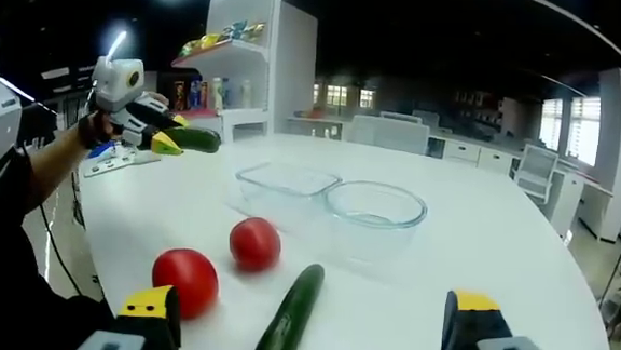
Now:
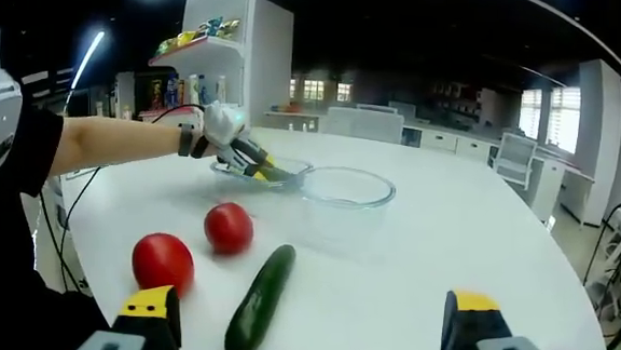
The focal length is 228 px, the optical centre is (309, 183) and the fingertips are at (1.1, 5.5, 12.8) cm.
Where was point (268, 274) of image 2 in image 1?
[298, 296]
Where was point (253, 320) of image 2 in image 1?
[282, 345]
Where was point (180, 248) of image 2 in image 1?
[204, 265]
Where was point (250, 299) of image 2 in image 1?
[279, 324]
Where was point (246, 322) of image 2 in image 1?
[274, 347]
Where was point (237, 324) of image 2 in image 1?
[264, 348]
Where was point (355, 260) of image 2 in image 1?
[386, 282]
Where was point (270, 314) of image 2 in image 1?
[298, 338]
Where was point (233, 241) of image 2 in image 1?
[260, 257]
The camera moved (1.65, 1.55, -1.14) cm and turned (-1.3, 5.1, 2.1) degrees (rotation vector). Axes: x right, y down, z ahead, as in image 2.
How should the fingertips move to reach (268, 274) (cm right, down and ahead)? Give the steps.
Match in image 1: (298, 296)
Lens distortion: too large to triangulate
Estimated depth ~ 21.4 cm
Right of the camera ~ -4.1 cm
Down from the camera ~ 9.2 cm
From the fingertips = (right, down, depth) - fingertips = (-4.1, 9.2, 21.4) - (1.1, 5.5, 12.8) = (-5.2, 3.7, 8.6) cm
Between the fingers? no
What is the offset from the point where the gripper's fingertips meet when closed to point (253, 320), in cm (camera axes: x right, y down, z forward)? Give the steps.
Match in image 1: (282, 345)
Lens distortion: too large to triangulate
Estimated depth ~ 16.2 cm
Right of the camera ~ -4.6 cm
Down from the camera ~ 11.4 cm
From the fingertips = (right, down, depth) - fingertips = (-4.6, 11.4, 16.2) - (1.1, 5.5, 12.8) = (-5.7, 5.9, 3.4) cm
Between the fingers? no
